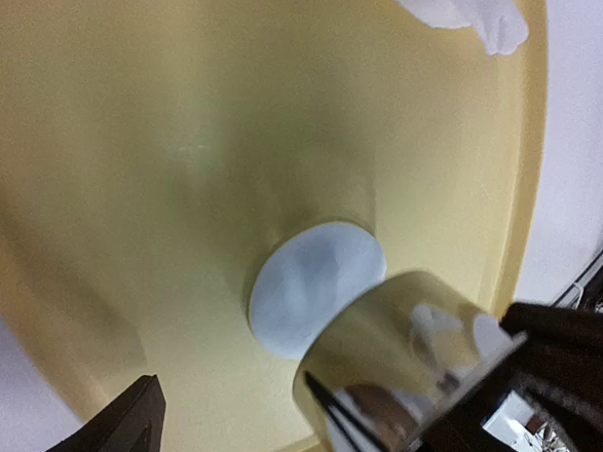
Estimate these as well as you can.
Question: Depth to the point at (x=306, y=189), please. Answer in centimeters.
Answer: 10.6 cm

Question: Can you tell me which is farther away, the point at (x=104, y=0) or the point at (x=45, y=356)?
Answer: the point at (x=45, y=356)

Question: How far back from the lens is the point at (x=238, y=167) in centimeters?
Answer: 9.3 cm

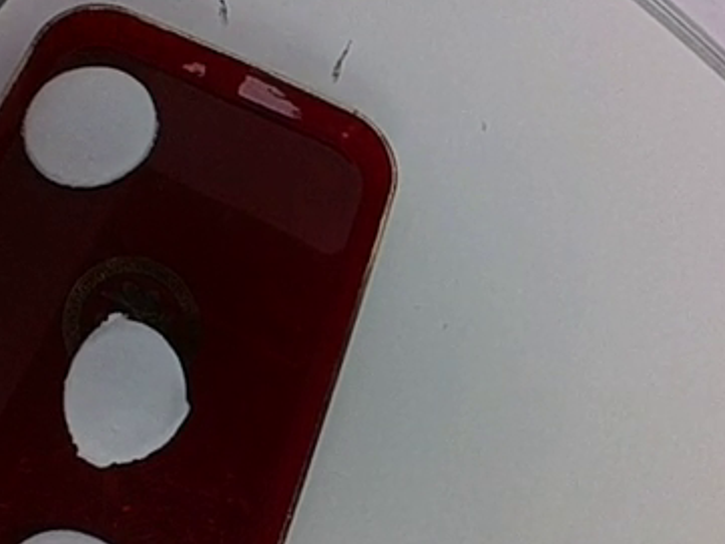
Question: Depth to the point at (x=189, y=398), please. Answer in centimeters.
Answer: 26.3 cm

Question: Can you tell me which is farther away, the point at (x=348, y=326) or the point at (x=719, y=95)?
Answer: the point at (x=719, y=95)

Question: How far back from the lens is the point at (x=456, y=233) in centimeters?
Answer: 33.3 cm

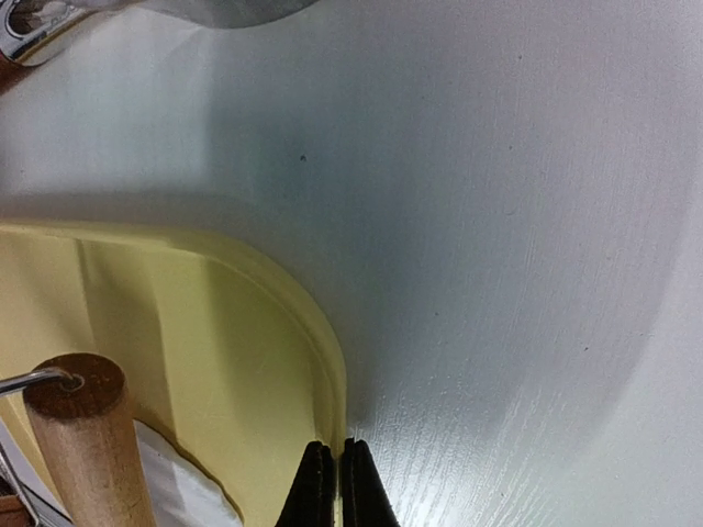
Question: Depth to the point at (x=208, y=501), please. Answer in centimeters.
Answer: 12.6 cm

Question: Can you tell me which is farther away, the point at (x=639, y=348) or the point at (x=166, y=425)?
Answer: the point at (x=166, y=425)

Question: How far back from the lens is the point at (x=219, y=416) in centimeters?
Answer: 10.8 cm

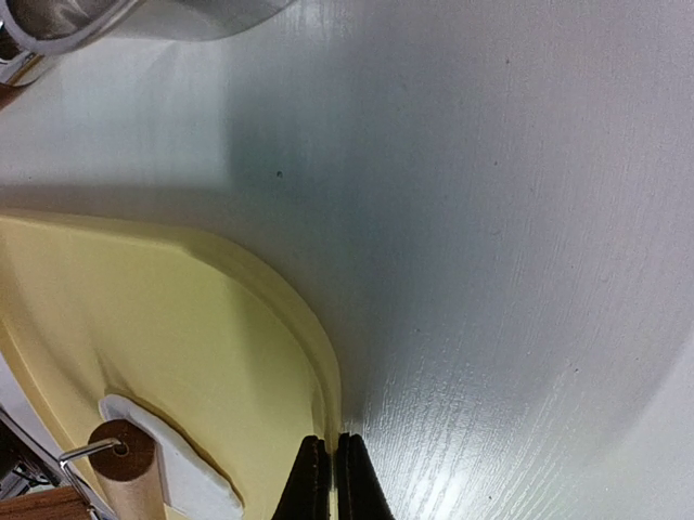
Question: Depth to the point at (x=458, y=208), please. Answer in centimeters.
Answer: 6.5 cm

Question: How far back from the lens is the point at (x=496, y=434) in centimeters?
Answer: 8.5 cm

